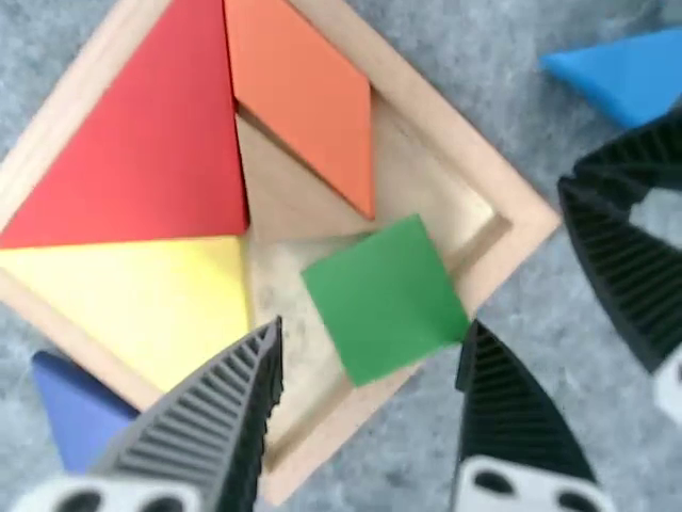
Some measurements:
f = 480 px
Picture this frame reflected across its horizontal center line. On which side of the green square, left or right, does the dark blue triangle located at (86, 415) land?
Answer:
left
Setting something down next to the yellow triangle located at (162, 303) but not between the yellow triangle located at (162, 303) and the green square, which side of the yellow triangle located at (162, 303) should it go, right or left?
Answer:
left
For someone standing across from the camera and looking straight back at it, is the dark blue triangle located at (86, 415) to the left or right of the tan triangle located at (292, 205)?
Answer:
right
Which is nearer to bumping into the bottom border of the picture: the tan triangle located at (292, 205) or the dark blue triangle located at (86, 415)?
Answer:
the dark blue triangle
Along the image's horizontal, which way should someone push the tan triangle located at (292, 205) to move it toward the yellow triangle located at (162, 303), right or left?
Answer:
left
